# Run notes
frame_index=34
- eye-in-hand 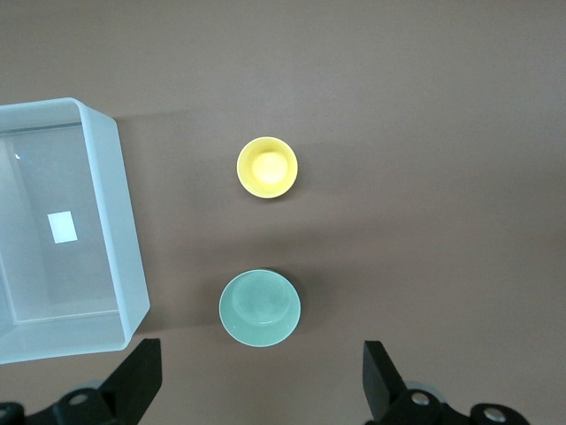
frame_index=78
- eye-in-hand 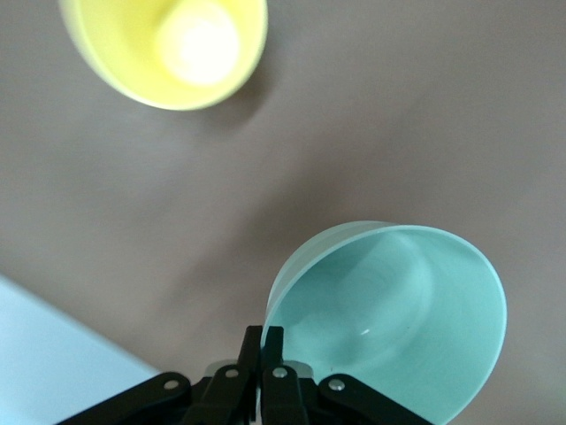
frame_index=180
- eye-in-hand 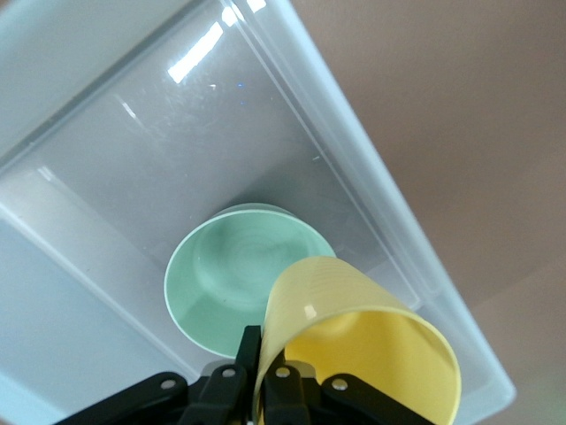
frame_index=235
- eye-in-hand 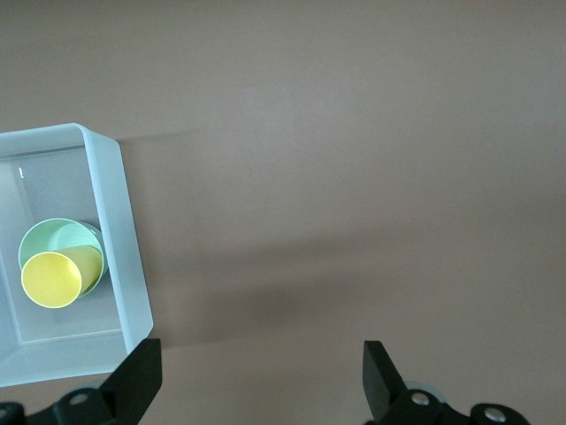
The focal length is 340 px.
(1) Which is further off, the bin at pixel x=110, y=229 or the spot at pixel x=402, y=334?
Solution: The spot at pixel x=402, y=334.
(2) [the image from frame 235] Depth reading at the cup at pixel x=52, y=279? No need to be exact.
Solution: ~448 mm.
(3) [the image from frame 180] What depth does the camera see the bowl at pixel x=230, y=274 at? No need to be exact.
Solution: ~276 mm.
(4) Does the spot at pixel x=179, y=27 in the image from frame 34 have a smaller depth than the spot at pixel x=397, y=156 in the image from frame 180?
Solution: Nope.
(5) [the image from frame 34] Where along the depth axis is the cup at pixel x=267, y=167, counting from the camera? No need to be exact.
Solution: ~507 mm.
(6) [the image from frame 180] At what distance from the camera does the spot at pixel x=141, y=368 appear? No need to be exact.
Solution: ~308 mm.
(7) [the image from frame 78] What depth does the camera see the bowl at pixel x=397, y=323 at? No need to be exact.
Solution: ~214 mm.
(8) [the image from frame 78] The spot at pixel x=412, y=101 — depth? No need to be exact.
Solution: ~239 mm.
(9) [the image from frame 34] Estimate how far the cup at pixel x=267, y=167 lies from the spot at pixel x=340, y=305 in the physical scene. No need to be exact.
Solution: ~246 mm.
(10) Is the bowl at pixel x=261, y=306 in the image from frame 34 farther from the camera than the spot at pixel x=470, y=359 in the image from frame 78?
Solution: Yep.
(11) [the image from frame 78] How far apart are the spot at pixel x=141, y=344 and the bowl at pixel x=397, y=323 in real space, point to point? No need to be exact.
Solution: ~201 mm.
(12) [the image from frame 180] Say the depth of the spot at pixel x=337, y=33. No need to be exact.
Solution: ~222 mm.
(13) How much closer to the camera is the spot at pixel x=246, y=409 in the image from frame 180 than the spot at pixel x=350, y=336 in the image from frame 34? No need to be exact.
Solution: 442 mm.
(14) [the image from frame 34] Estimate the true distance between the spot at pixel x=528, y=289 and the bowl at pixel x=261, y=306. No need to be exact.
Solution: ~433 mm.
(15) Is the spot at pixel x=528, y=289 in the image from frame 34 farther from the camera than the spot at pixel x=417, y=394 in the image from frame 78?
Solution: Yep.
